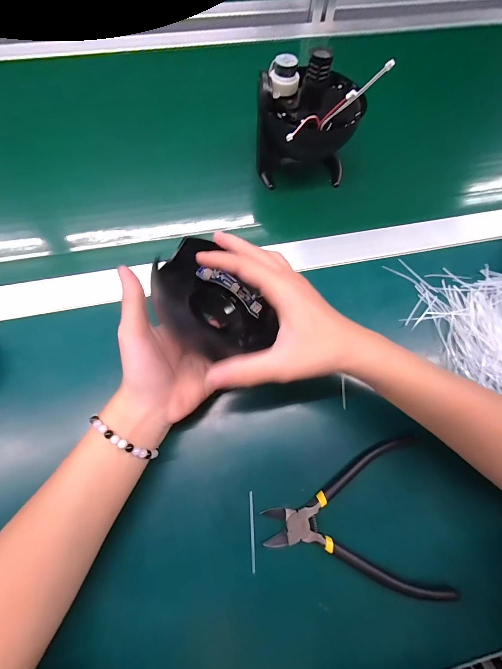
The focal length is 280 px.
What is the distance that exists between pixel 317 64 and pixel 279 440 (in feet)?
1.204

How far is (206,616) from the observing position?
21.9 cm

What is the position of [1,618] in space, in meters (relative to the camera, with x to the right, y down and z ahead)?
(-0.146, 0.166, 0.165)

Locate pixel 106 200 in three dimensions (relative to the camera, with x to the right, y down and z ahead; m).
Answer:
(-0.560, -0.520, 1.093)

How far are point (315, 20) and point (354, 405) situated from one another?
0.659 meters

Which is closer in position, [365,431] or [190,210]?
[365,431]

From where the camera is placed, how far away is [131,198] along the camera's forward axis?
3.702 feet

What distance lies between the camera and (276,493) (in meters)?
0.242

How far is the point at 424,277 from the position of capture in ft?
1.052

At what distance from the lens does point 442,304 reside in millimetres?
311

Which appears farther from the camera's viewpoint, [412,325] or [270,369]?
[412,325]

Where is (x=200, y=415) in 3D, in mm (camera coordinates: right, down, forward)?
(-46, 73, 254)

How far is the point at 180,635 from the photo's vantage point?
0.214 metres

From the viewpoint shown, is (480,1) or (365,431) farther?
(480,1)

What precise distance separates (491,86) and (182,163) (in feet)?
3.542

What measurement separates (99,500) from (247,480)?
0.114 meters

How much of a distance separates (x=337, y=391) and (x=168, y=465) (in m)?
0.166

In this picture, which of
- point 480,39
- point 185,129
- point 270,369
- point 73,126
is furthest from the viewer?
point 185,129

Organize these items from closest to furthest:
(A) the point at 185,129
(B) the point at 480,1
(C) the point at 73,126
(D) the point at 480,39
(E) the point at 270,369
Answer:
(E) the point at 270,369 → (B) the point at 480,1 → (D) the point at 480,39 → (C) the point at 73,126 → (A) the point at 185,129

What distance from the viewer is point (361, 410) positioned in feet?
0.877

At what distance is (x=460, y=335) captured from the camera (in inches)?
11.74

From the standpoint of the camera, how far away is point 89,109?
0.944m

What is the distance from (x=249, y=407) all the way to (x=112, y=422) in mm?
116
